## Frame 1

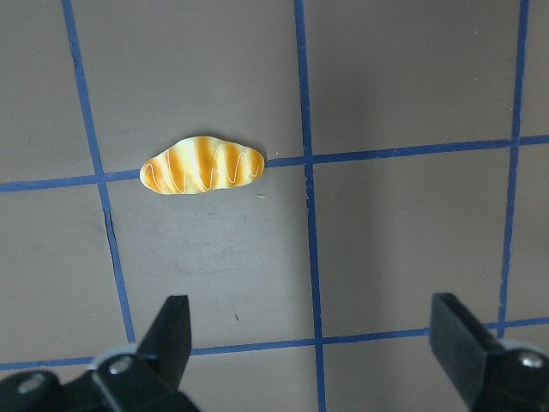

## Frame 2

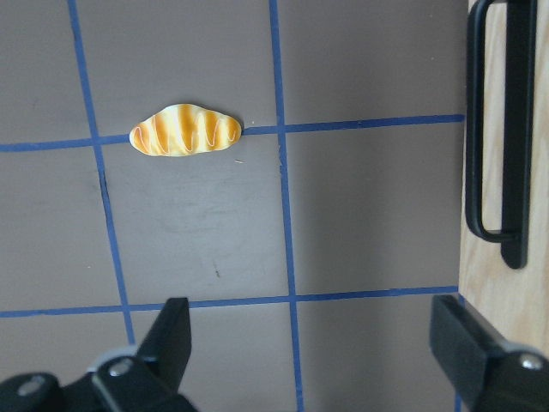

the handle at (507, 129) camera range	29.2cm
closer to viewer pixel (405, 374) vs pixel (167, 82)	pixel (167, 82)
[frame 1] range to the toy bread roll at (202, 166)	42.8cm
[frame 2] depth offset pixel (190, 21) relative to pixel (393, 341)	-10.9cm
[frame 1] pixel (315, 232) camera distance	48.5cm
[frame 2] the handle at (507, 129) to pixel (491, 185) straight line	5.6cm
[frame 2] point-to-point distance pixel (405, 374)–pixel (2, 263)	60.3cm
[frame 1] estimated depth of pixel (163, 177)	43.4cm
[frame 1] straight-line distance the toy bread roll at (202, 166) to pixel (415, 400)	43.0cm
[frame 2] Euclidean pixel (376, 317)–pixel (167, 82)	42.6cm
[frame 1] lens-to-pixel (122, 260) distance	48.7cm
